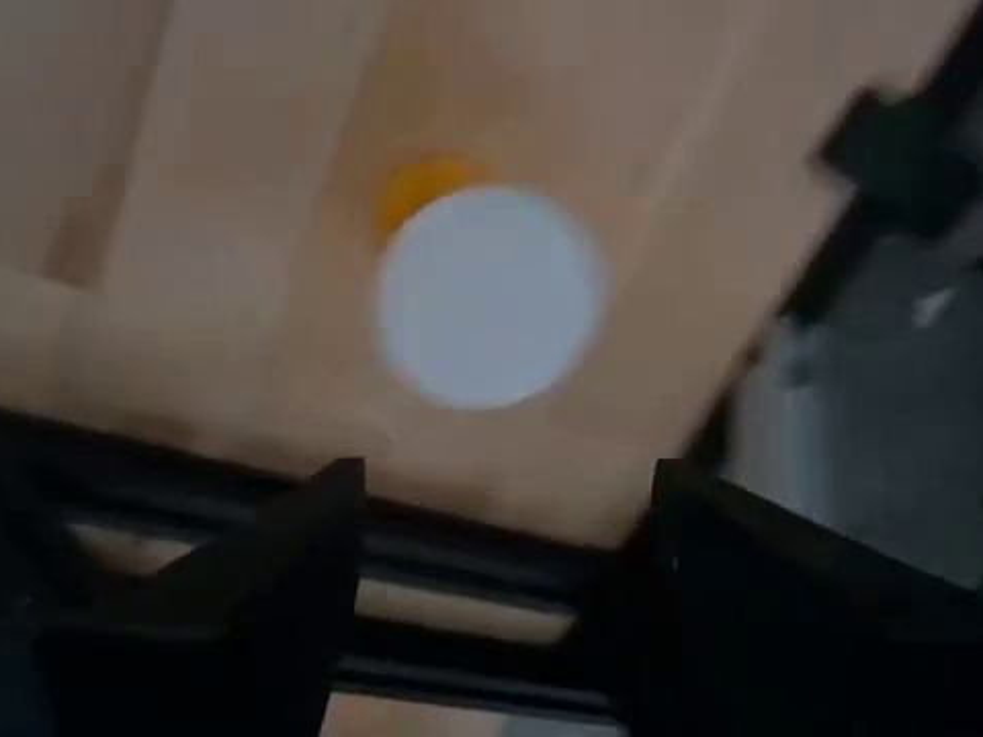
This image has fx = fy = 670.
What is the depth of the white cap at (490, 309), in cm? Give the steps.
Actual size ≈ 4.6 cm
Endpoints: (490, 181), (490, 408)
Size in pixels = 408 - 181 = 227 px
Depth = focal length · actual size / size in pixels = 670 · 4.6 / 227 = 13.6 cm
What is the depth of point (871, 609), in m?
0.061
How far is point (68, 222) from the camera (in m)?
0.170
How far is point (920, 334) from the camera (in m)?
0.233
